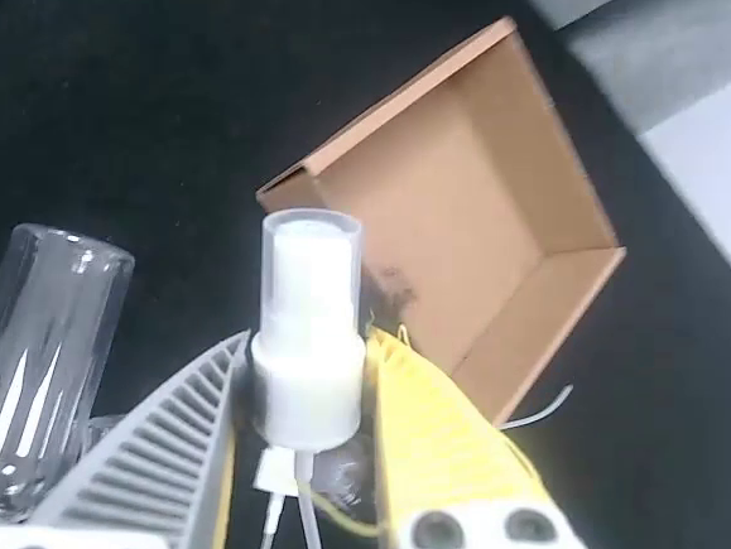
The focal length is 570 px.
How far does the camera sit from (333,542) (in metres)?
0.28

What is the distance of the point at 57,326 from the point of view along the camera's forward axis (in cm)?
19.8

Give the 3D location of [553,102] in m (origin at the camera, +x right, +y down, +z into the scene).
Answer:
(0.138, -0.126, 0.430)

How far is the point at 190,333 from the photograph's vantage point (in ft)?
0.84

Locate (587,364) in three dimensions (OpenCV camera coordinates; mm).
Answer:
(155, 63, 411)

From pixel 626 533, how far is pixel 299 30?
394 mm

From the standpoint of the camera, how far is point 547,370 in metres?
0.39

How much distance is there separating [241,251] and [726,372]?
0.46 metres

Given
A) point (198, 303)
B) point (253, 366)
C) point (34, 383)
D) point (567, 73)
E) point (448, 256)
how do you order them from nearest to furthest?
point (253, 366) < point (34, 383) < point (198, 303) < point (448, 256) < point (567, 73)

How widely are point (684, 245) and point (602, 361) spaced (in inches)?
6.27

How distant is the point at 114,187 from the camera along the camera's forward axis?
0.24 m

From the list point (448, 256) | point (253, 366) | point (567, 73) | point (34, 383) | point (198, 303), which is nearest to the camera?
point (253, 366)

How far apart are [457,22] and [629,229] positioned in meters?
0.21

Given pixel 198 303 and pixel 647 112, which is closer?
pixel 198 303

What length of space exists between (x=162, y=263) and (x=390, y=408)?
177 millimetres

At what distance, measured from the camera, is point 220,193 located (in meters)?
0.27

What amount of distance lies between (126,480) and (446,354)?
10.62 inches

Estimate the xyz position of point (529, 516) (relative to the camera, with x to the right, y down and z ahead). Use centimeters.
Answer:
(2.3, 3.4, 8.1)

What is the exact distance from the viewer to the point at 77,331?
0.20 m

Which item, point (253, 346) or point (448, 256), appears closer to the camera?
point (253, 346)

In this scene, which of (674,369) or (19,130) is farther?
(674,369)

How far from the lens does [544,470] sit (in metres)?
0.37

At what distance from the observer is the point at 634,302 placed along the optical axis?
0.45 meters
